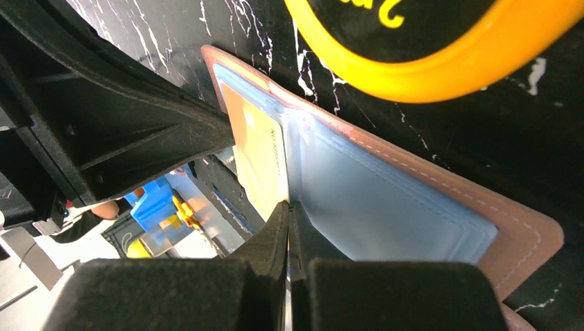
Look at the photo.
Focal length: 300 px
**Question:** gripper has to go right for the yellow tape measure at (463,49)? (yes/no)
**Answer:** Yes.

